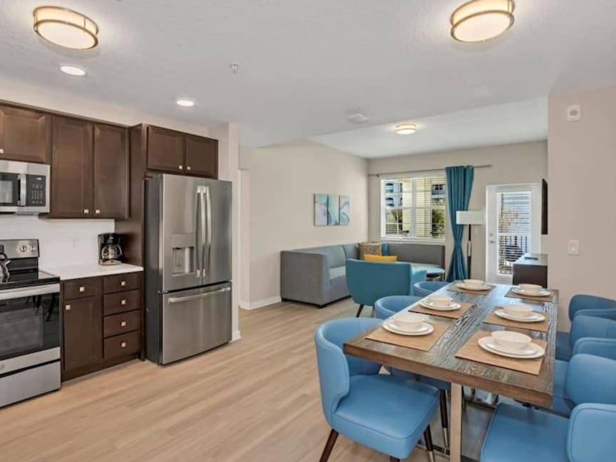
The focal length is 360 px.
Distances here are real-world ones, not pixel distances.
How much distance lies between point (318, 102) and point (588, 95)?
223 centimetres

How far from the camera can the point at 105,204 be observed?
3370mm

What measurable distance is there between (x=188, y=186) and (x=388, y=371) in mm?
2390

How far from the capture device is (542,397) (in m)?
1.27

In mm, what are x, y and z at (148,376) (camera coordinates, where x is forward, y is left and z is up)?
(3079, 1371, -1242)

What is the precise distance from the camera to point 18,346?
8.41 ft

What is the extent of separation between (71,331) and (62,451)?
1069 millimetres

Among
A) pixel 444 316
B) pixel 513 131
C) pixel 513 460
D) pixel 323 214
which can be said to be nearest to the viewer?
pixel 513 460

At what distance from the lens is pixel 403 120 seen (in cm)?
398

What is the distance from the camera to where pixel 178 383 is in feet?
9.69

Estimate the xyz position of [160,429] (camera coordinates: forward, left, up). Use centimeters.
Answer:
(229, 94, -126)

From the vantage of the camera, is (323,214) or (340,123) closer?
(340,123)

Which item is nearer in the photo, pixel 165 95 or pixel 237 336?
pixel 165 95

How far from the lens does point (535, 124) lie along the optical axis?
5.26m

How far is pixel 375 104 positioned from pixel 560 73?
4.65ft

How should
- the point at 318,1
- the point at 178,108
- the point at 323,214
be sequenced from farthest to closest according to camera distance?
the point at 323,214 → the point at 178,108 → the point at 318,1

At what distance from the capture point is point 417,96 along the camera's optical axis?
322 cm

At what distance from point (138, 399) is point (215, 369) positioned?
71 centimetres

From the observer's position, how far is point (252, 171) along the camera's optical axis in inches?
214

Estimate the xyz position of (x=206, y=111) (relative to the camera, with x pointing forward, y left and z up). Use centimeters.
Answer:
(356, 101, 118)

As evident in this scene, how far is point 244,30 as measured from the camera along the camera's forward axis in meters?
2.07

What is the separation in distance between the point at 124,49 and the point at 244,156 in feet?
9.97

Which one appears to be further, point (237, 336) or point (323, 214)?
point (323, 214)
